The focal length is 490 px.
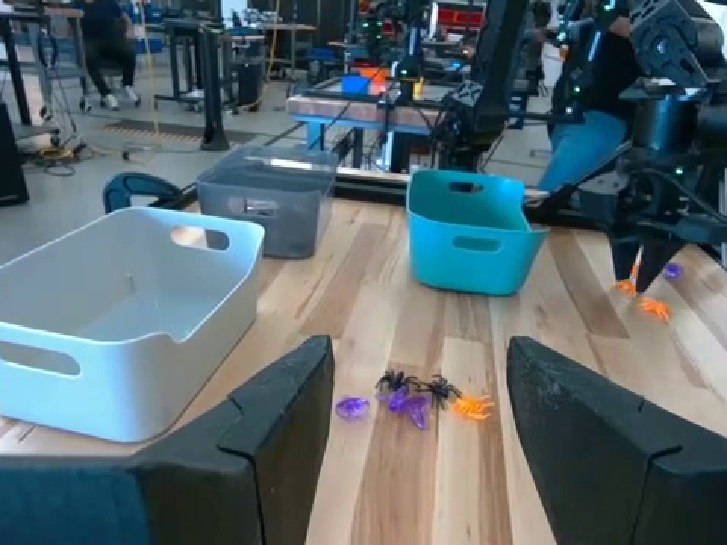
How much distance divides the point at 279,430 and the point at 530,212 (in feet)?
2.374

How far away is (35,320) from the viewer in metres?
0.356

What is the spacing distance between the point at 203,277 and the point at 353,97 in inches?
59.93

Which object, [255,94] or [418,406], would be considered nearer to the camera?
[418,406]

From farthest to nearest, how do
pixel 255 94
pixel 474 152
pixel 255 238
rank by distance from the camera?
pixel 255 94, pixel 474 152, pixel 255 238

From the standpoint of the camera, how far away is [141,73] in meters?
5.229

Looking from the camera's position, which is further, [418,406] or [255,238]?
[255,238]

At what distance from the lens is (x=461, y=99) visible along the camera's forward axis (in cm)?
67.8

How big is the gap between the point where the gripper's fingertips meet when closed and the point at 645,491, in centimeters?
5.5

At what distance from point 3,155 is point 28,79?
4.127ft

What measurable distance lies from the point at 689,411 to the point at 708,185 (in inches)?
17.53

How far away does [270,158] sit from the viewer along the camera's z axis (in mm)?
667

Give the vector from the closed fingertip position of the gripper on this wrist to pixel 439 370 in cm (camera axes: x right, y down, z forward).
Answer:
(4.8, 5.9, 28.5)

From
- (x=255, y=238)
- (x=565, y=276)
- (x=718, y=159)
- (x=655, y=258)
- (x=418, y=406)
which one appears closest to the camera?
(x=418, y=406)

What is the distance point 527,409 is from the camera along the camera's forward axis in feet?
0.301

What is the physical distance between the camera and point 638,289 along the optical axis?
53.0 cm

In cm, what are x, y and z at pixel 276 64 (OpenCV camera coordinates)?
(-87.8, -210.5, 499.3)

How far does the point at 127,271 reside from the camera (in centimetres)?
45.3

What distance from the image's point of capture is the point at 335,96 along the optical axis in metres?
1.815

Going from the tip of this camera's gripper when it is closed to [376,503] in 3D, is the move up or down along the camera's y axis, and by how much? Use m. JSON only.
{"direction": "down", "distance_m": 0.112}

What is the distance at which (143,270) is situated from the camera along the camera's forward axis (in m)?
0.463

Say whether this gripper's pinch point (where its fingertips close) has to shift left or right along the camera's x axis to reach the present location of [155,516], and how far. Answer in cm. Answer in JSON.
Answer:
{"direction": "left", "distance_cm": 2.9}

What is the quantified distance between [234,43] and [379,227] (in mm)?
4673

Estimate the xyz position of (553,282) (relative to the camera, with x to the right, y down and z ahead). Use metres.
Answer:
(0.218, 0.011, 0.555)

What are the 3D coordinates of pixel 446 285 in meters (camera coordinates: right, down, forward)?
(0.086, 0.013, 0.509)

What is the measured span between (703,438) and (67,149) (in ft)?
14.954

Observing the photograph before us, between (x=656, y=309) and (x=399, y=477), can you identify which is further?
(x=656, y=309)
